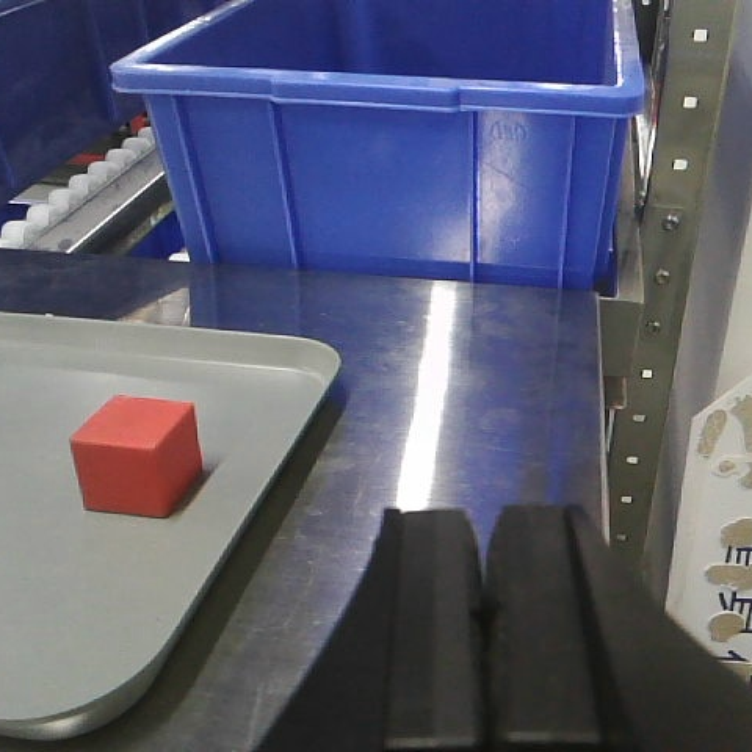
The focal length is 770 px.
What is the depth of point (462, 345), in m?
0.45
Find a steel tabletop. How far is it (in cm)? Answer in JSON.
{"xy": [453, 361], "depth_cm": 42.8}
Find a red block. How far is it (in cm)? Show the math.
Pixel: (132, 455)
Edges: (71, 450), (202, 462)
Size in the image = √((202 - 71)² + (462 - 450)²) = 132 px
True size ≈ 5.1 cm
Distance = focal length · true size / size in the image = 770 · 5.1 / 132 = 29.7 cm
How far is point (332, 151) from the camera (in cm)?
50.4
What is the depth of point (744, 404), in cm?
79.4
